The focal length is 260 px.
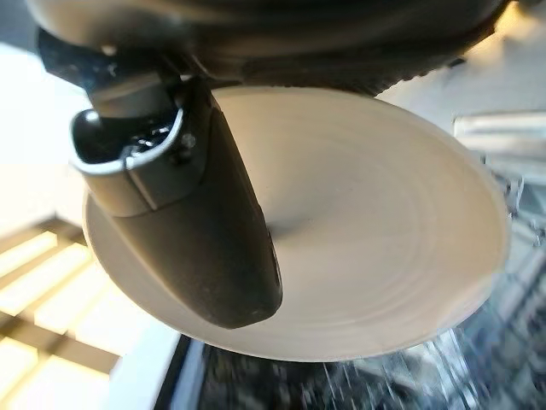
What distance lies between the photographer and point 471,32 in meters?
0.047

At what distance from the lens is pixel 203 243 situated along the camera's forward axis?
6.1 centimetres

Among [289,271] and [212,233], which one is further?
[289,271]

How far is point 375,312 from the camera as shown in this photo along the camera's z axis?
0.175 metres

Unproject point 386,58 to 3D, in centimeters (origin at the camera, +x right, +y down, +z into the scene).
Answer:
(2.2, -3.0, 5.1)

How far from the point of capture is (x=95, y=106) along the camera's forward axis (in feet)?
0.160

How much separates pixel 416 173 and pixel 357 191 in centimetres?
2.6

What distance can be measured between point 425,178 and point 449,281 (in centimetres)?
7.0

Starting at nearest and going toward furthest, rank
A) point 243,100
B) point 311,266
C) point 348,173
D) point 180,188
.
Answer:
point 180,188 < point 243,100 < point 348,173 < point 311,266

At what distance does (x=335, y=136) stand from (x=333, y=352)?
16.1cm

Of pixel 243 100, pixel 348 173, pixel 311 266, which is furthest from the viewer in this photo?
pixel 311 266

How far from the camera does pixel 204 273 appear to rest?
6.6 centimetres

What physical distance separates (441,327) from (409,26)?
166 millimetres

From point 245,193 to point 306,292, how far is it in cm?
13.1

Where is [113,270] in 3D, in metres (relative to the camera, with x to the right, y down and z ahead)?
(-0.094, 0.033, 0.152)

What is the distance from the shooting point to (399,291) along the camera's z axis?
0.161 meters

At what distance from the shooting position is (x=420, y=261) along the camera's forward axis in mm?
141

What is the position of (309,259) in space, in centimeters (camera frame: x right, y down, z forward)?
(2.2, 2.8, 15.9)

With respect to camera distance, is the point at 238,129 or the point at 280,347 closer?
the point at 238,129

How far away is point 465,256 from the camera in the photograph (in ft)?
0.406

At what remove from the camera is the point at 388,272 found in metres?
0.155

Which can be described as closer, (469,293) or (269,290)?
(269,290)
